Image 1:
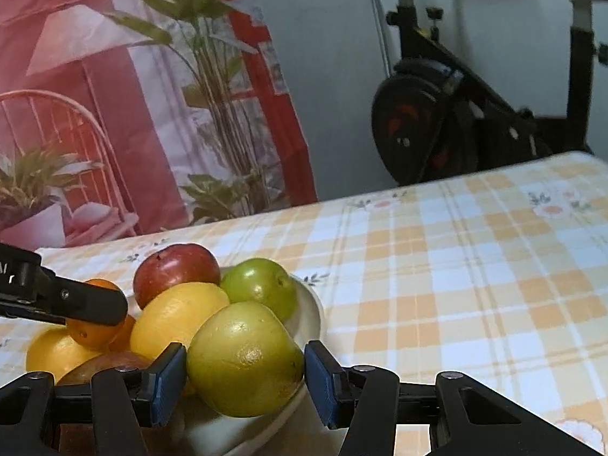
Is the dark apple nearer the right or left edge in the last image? Left
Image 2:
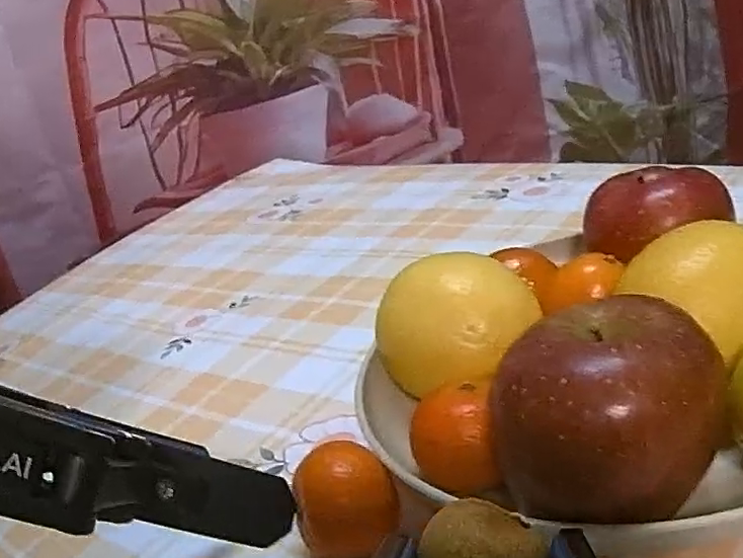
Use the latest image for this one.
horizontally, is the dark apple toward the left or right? Right
